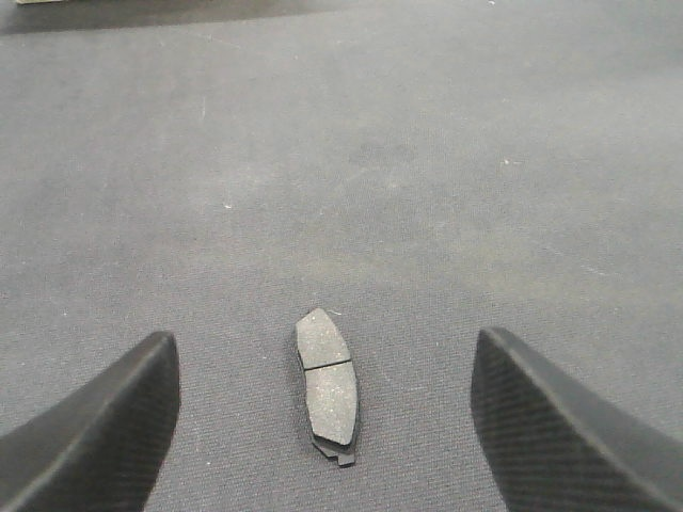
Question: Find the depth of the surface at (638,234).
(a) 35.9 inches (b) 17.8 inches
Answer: (b) 17.8 inches

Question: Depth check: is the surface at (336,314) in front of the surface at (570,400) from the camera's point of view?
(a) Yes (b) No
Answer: (b) No

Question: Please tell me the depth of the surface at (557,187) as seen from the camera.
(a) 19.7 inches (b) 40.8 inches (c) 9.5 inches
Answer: (a) 19.7 inches

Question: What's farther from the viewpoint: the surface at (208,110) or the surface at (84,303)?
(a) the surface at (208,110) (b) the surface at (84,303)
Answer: (a) the surface at (208,110)

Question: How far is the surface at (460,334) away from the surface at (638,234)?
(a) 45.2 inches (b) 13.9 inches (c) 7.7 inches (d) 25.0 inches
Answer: (c) 7.7 inches

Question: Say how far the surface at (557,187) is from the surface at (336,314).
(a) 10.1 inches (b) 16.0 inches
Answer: (a) 10.1 inches

